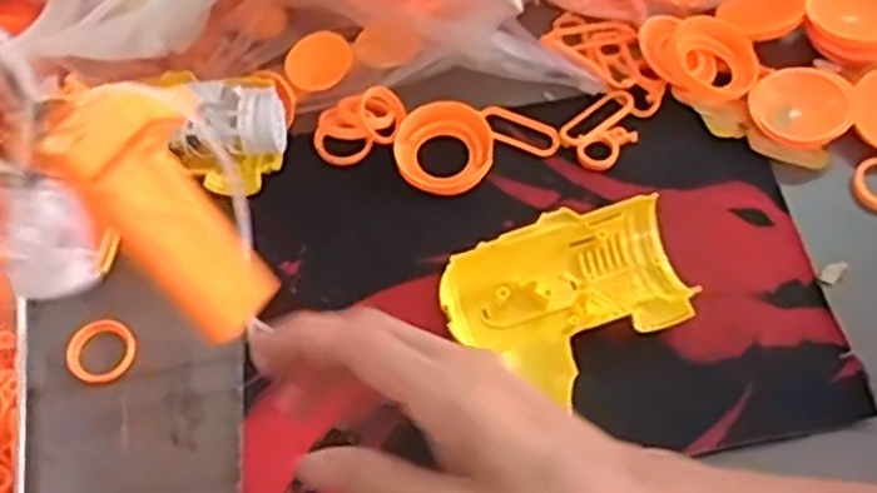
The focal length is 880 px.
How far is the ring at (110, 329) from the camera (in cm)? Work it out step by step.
Endpoints: (65, 351), (137, 351)
True size ≈ 3.9 cm
Size in pixels = 137 − 65 = 72 px
Depth = focal length × true size ÷ size in pixels = 880 × 3.9 ÷ 72 = 47.7 cm
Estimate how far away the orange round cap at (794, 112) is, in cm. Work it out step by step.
Endpoints: (747, 106), (852, 106)
True size ≈ 6.3 cm
Size in pixels = 852 − 747 = 105 px
Depth = focal length × true size ÷ size in pixels = 880 × 6.3 ÷ 105 = 52.8 cm
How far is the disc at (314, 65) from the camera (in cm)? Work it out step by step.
Endpoints: (284, 61), (353, 61)
True size ≈ 4.3 cm
Size in pixels = 353 − 284 = 69 px
Depth = focal length × true size ÷ size in pixels = 880 × 4.3 ÷ 69 = 54.8 cm
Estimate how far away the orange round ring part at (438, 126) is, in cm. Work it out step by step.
Endpoints: (392, 148), (493, 148)
True size ≈ 6.0 cm
Size in pixels = 493 − 392 = 101 px
Depth = focal length × true size ÷ size in pixels = 880 × 6.0 ÷ 101 = 52.3 cm
